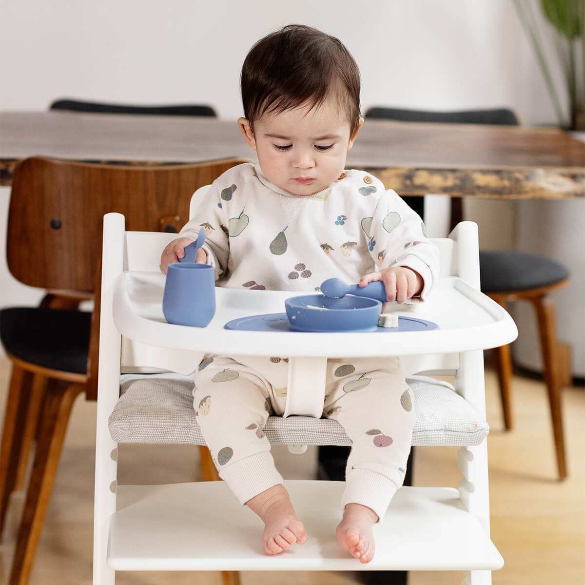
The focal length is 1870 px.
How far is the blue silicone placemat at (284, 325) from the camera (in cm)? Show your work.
Edge pixels: (229, 321), (438, 326)
Physical size ≈ 22.3 cm
Apparent size = sqrt((438 - 229)^2 + (326 - 321)^2) = 209 px
Depth = focal length * physical size / apparent size = 1870 * 22.3 / 209 = 199.5 cm
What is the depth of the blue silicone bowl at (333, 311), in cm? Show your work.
Edge pixels: (285, 313), (380, 313)
Physical size ≈ 9.9 cm
Apparent size = 380 - 285 = 95 px
Depth = focal length * physical size / apparent size = 1870 * 9.9 / 95 = 194.9 cm
